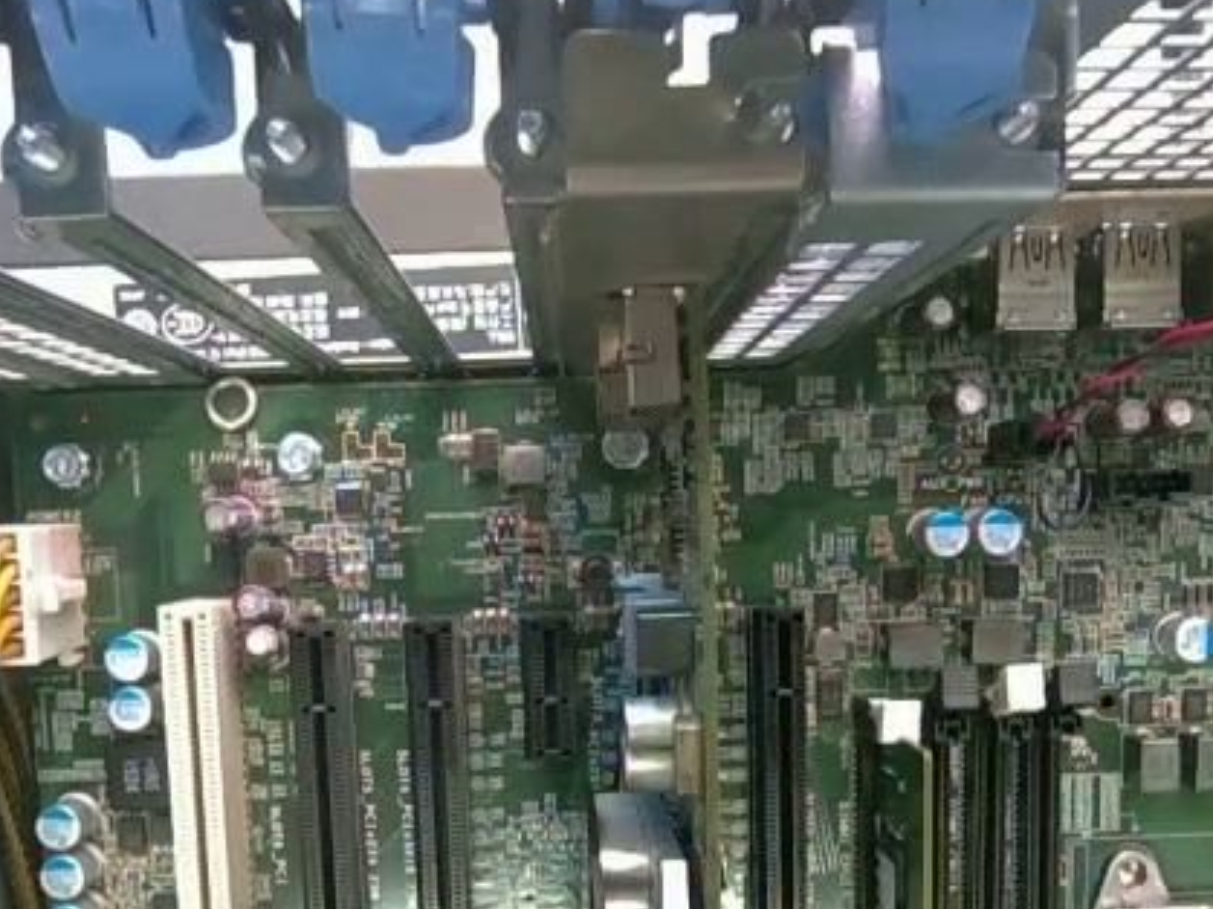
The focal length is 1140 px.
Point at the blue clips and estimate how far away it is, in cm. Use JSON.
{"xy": [377, 30], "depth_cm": 8.2}
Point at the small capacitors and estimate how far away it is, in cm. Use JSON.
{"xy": [994, 531], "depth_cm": 20.2}
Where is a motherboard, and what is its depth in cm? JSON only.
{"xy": [534, 537], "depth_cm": 20.6}
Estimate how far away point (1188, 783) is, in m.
0.210
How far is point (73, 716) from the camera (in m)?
0.206
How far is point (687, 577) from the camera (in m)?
0.204
